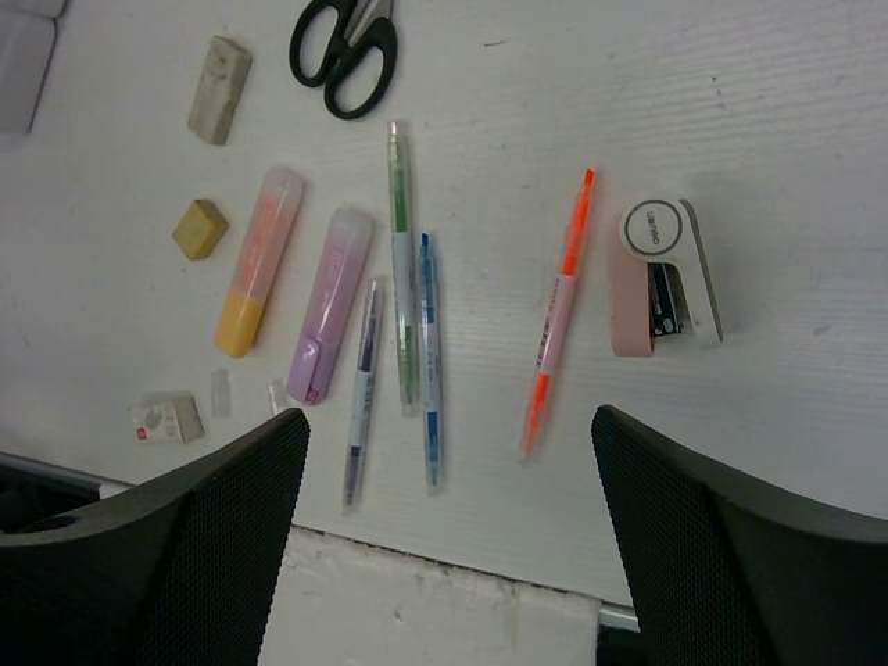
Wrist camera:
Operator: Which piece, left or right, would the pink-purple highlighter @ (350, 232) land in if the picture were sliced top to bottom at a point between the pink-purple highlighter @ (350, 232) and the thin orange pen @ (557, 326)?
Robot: Left.
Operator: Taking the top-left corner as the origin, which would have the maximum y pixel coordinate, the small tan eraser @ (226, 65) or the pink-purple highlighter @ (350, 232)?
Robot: The pink-purple highlighter.
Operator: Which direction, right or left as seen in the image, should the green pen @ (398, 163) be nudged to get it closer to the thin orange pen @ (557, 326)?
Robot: Right.
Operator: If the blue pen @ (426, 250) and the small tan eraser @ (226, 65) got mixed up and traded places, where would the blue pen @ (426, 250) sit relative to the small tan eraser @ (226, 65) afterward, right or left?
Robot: Left.
